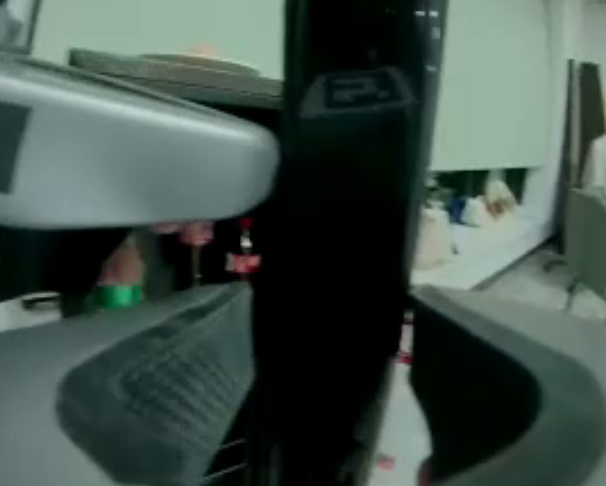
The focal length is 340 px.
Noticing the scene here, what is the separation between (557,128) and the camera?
8.182 feet

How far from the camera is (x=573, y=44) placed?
2286 millimetres

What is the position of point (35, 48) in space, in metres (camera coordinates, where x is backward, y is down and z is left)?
(-0.659, -0.425, 0.704)

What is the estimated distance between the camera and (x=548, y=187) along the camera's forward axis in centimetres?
268.9

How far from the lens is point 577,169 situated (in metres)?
2.493

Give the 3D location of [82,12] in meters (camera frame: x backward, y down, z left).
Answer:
(-0.680, -0.548, 0.608)

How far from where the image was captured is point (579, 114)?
2352 mm

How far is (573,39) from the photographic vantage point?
7.483ft

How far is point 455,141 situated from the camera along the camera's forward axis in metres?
1.798

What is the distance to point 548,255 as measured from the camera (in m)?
2.685

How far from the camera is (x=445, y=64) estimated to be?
1.557 m
